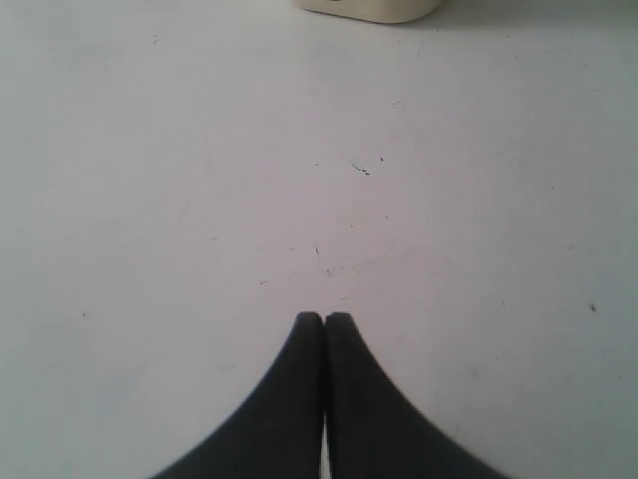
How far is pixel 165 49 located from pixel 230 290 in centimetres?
28.5

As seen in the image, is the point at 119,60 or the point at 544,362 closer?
the point at 544,362

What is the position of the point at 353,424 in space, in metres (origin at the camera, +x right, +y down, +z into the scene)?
(0.005, 0.030, 0.072)

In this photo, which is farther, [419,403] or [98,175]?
[98,175]

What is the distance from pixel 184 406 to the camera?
0.724ft

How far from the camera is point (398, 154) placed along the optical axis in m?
0.327

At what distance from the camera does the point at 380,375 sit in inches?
3.44

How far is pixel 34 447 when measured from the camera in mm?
213

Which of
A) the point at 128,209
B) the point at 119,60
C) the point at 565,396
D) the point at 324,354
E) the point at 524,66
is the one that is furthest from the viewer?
the point at 119,60

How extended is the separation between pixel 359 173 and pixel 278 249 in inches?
3.11

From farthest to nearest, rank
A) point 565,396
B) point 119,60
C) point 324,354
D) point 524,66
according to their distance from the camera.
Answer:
1. point 119,60
2. point 524,66
3. point 565,396
4. point 324,354

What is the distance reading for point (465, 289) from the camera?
0.251 m

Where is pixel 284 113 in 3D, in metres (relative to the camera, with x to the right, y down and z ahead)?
(-0.024, -0.078, 0.368)

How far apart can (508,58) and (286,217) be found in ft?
0.767

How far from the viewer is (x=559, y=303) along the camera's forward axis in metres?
0.242

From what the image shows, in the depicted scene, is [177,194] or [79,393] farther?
[177,194]

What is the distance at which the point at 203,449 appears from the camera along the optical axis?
65 millimetres

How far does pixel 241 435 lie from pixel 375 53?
38.9cm

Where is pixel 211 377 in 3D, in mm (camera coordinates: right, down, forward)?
(-49, 74, 229)

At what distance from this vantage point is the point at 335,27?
0.450 m

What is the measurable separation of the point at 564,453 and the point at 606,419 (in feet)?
0.082

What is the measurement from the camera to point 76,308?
0.261 metres

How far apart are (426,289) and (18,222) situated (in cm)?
25.1
